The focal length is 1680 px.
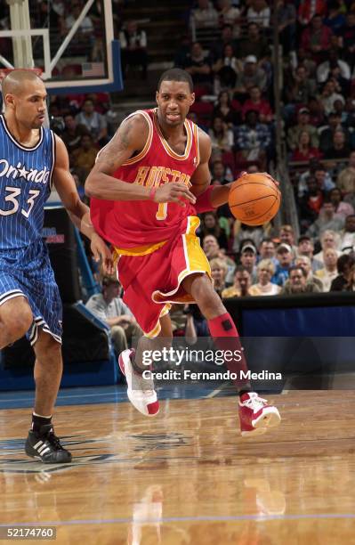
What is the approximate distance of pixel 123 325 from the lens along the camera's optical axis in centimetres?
1824

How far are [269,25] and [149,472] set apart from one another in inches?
905

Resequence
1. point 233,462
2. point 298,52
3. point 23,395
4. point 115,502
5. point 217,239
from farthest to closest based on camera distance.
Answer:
point 298,52 → point 217,239 → point 23,395 → point 233,462 → point 115,502

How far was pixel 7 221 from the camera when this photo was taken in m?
8.95

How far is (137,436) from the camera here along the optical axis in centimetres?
1051

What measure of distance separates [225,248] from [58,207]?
721 centimetres

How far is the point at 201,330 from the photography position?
18.0m

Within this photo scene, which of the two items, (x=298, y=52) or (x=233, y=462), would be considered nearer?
(x=233, y=462)

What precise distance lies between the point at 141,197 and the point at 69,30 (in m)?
8.49

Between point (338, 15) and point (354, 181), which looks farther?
point (338, 15)

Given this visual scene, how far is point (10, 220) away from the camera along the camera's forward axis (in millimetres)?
8957

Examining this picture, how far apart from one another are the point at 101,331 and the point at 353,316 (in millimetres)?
2468

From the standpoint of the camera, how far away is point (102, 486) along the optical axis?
25.4 ft

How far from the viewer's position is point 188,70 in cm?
2987

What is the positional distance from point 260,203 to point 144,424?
6.97 ft

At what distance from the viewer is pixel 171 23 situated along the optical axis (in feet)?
105

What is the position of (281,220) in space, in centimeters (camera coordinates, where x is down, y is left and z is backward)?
(-78, -156, -2513)

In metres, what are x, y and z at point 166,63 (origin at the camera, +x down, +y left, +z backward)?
(-3.92, 0.20, -31.48)

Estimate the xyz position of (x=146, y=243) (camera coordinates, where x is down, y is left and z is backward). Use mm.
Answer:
(-177, 190, -10240)

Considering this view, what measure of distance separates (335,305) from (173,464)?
743 cm

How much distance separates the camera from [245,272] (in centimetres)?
1882

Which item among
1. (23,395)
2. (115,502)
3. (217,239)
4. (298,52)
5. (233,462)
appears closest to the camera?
(115,502)

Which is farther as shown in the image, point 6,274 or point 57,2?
point 57,2
